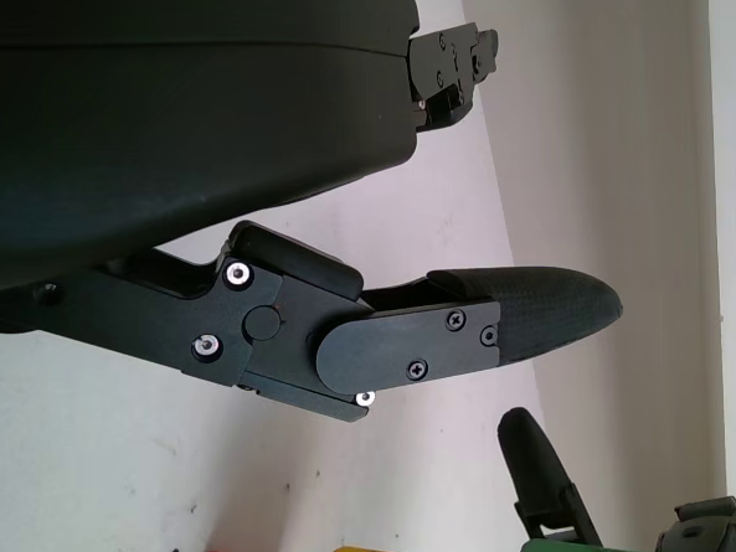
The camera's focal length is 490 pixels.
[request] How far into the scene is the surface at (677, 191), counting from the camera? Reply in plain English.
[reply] Approximately 35.0 cm.
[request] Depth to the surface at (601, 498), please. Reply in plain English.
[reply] That's 48.8 cm.
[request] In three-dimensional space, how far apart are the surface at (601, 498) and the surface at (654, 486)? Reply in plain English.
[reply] roughly 5.5 cm
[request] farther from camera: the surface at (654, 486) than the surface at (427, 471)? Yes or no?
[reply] Yes.
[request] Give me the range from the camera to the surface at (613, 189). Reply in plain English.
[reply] Its depth is about 37.5 cm.
